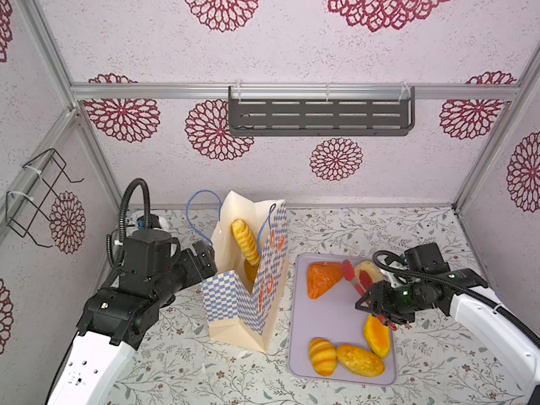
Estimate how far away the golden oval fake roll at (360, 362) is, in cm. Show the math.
True size ~ 11.7 cm
Edge pixels: (336, 351), (383, 372)
Size in pixels = sqrt((383 - 336)**2 + (372 - 351)**2) = 51 px
Focal length ~ 360 px
Depth = focal length * true size / size in pixels = 360 * 11.7 / 51 = 82.6 cm
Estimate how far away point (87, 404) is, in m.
0.42
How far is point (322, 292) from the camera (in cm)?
100.5
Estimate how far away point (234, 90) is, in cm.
92.8
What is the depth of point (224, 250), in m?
0.90
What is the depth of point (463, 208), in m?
1.26
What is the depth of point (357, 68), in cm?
92.5
